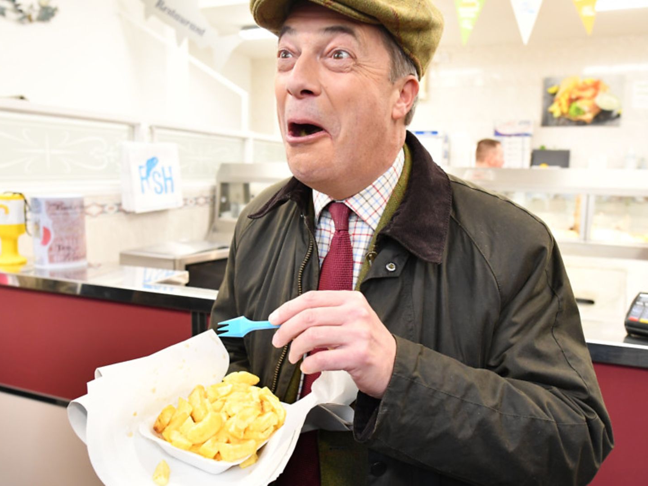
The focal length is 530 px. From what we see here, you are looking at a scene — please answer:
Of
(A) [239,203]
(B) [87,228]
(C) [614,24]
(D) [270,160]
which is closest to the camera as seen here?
(B) [87,228]

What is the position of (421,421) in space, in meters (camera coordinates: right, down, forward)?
(0.16, 0.29, 0.85)

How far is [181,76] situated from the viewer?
6515mm

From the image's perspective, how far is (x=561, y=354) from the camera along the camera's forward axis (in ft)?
3.19

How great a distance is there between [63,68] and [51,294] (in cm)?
400

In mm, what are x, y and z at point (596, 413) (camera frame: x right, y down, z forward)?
(512, 320, 961)

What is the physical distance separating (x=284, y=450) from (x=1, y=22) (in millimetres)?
5172

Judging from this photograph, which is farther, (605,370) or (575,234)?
(575,234)

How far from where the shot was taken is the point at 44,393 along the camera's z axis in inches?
87.1

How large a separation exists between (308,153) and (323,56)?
0.19 meters

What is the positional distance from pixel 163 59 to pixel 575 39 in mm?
5379

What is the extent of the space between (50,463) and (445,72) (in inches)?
282

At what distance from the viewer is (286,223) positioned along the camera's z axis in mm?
1289

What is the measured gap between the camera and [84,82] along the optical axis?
5608 mm

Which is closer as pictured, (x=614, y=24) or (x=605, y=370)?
(x=605, y=370)

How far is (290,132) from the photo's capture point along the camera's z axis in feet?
3.48

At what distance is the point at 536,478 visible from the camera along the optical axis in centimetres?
89

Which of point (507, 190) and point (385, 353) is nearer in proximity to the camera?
point (385, 353)

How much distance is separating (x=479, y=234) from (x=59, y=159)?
7.42ft

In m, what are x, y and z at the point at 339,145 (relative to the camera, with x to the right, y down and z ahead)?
(0.03, -0.19, 1.03)

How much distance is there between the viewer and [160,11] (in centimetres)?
305

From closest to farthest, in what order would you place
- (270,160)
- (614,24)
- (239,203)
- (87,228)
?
(87,228), (239,203), (270,160), (614,24)

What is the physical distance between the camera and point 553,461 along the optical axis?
0.90 meters
